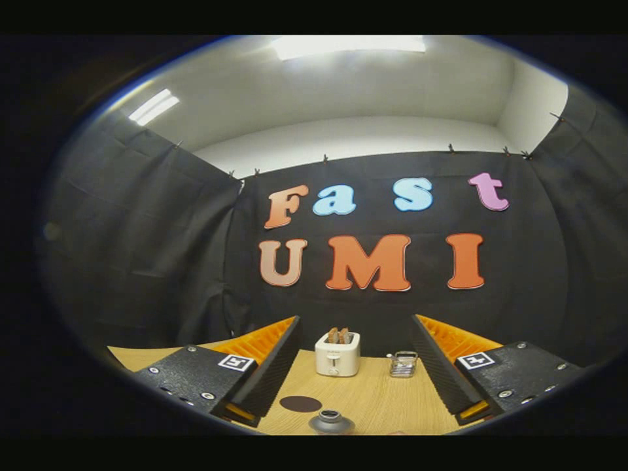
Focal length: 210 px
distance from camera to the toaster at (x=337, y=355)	59.4cm
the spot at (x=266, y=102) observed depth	172.1cm
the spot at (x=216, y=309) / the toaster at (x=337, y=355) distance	81.9cm
